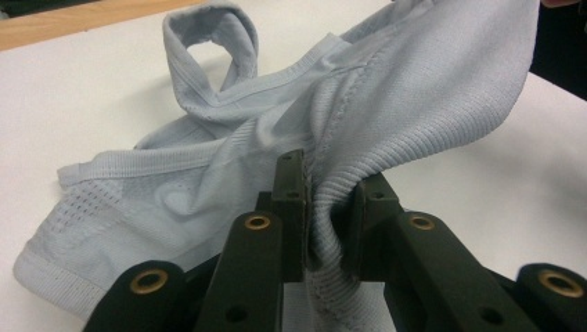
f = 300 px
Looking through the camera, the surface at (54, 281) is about 14.1 cm away.
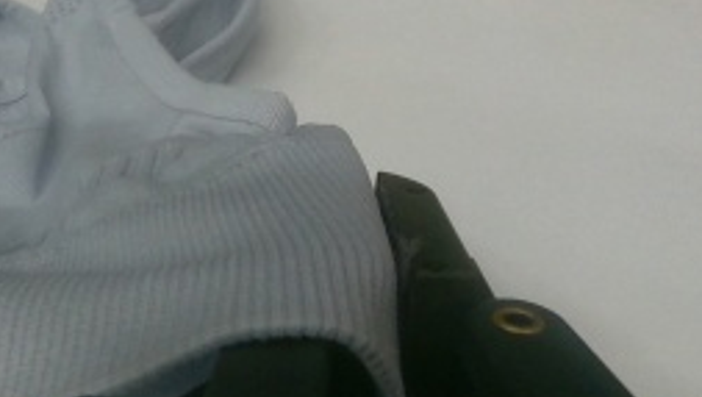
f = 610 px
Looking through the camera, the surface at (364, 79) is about 26.6 cm away.
